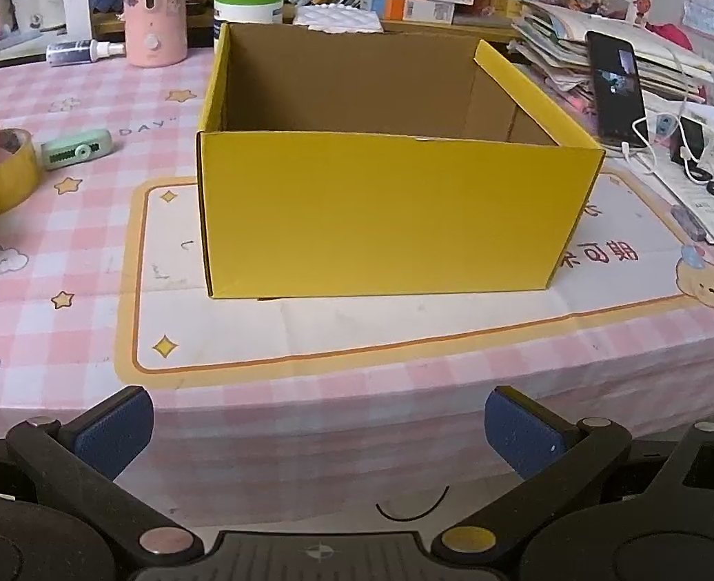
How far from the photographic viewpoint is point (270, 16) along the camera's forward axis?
1.896ft

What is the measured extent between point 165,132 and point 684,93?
2.299 ft

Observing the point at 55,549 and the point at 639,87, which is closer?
the point at 55,549

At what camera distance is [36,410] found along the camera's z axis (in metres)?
0.239

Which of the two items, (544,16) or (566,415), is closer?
(566,415)

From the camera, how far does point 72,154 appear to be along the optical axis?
0.403 m

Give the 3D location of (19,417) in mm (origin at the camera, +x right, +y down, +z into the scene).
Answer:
(-187, 74, 239)

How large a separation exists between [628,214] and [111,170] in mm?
493

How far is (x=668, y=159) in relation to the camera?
0.562 meters

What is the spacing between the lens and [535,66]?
2.351ft

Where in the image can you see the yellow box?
[391, 197]

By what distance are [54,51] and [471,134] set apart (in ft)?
1.838

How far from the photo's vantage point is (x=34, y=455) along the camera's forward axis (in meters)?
0.068

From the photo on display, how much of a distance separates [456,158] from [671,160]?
46.7 cm

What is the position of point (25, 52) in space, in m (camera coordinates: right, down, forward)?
(-0.529, -0.382, 0.639)

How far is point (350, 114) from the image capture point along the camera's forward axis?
459mm

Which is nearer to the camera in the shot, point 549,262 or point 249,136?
point 249,136

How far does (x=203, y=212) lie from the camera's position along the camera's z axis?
0.883 ft
